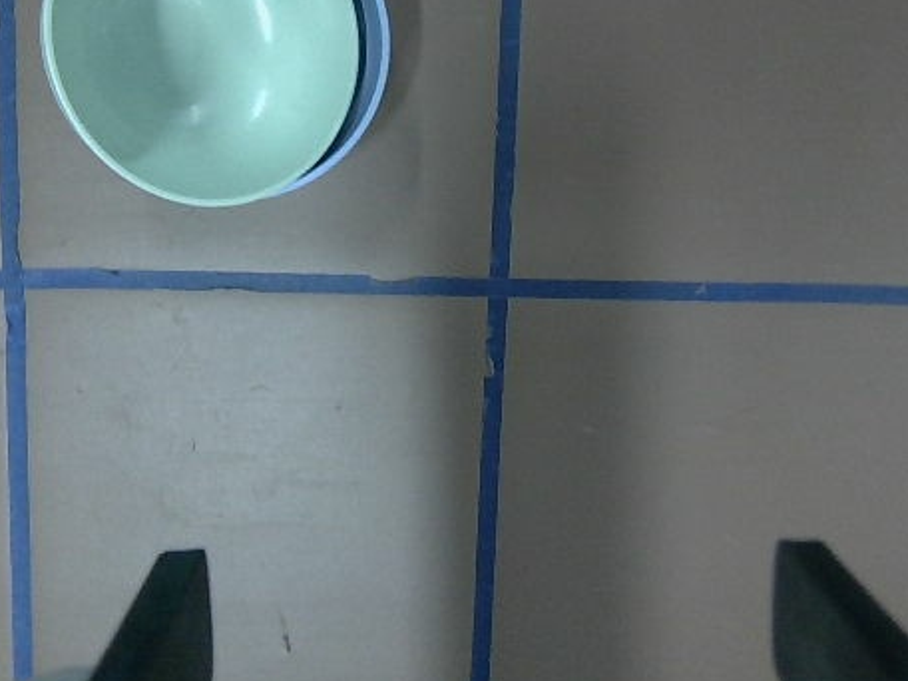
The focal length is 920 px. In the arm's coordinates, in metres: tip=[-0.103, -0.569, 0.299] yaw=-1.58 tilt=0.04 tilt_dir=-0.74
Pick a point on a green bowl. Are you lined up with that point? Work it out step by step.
Green bowl: pixel (202, 30)
Spot straight below the gripper: (426, 299)
Error right in the picture ≈ -0.103 m
Error up in the picture ≈ 0.132 m
Picture right, in the arm's axes = (cos(yaw), sin(yaw)) = (cos(-1.58), sin(-1.58)) = (-0.009, -1.000)
Picture up, in the arm's axes = (-sin(yaw), cos(yaw)) = (1.000, -0.009)
Move = error right × picture right + error up × picture up = -0.103 × (-0.009, -1.000) + 0.132 × (1.000, -0.009) = (0.133, 0.102) m
Target = tip + move = (-0.103, -0.569) + (0.133, 0.102) = (0.030, -0.467) m
Length of the move = √(0.133² + 0.102²) = 0.168 m
Lined up (within 0.02 m)? 0.168 ≥ 0.02, so no
